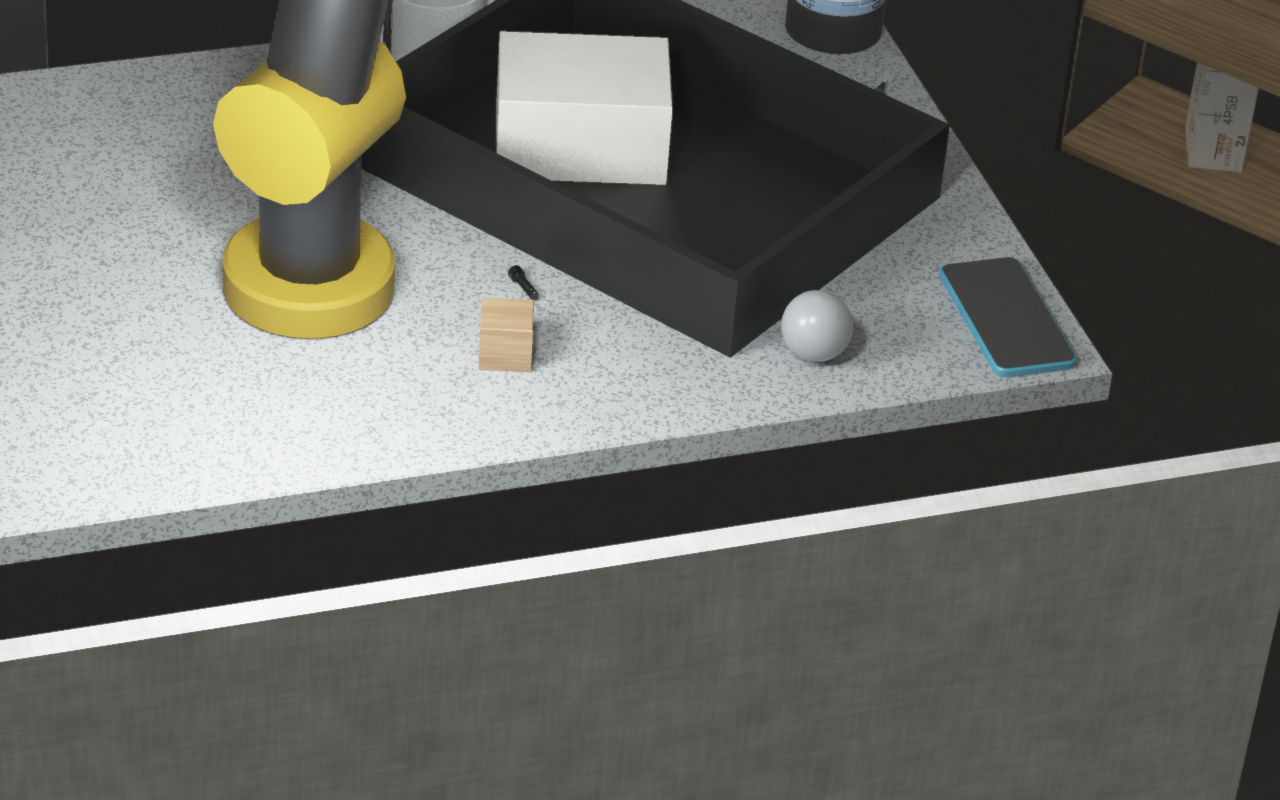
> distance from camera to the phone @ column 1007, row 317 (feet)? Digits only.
9.6
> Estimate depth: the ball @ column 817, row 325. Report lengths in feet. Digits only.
9.4
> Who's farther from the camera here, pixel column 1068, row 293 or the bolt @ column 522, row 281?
pixel column 1068, row 293
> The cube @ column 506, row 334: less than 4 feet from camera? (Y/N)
N.
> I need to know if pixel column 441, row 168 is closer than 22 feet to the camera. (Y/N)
Y.
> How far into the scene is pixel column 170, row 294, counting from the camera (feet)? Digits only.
9.5
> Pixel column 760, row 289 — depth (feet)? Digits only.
9.5
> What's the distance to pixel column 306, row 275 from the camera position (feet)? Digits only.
9.4
